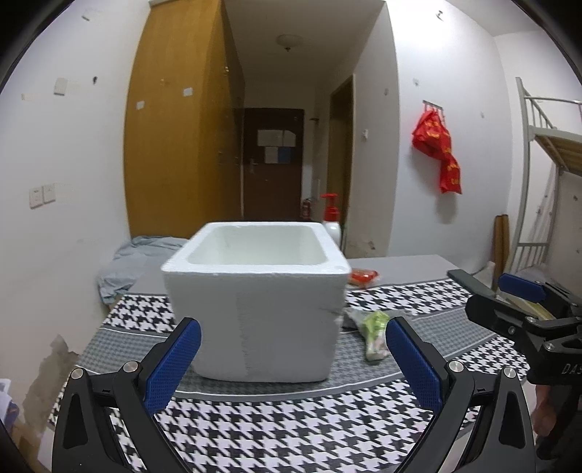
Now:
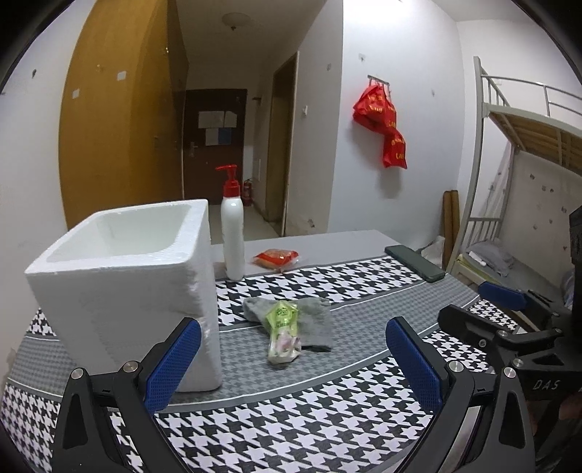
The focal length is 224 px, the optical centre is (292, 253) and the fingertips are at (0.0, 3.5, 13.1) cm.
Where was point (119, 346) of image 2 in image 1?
[256, 340]
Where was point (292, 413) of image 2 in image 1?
[385, 398]
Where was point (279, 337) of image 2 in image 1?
[377, 338]
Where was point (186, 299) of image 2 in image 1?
[339, 301]
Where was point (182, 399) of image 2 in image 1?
[293, 388]
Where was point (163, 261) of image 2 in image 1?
[329, 271]
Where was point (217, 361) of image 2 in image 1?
[331, 357]
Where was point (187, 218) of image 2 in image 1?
[319, 239]
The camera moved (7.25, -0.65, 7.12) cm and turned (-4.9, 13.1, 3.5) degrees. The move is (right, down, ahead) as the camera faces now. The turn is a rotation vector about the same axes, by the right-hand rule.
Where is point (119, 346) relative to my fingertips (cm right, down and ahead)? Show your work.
Match in image 1: (256, 340)
Lens distortion: too large to triangulate
Depth ≈ 13.8 cm
Right of the camera ≈ -15.1 cm
Down from the camera ≈ 8.1 cm
From the fingertips = (right, down, depth) - fingertips = (-15.1, 8.1, 13.8) - (0.0, 3.5, 13.1) = (-15.1, 4.6, 0.7) cm
Between the fingers? no
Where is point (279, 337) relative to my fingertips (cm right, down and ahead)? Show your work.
Match in image 1: (377, 338)
Lens distortion: too large to triangulate
Depth ≈ 23.9 cm
Right of the camera ≈ -1.5 cm
Down from the camera ≈ 9.5 cm
From the fingertips = (right, down, depth) - fingertips = (-1.5, 9.5, 23.9) - (0.0, 3.5, 13.1) = (-1.5, 6.0, 10.8) cm
Between the fingers? no
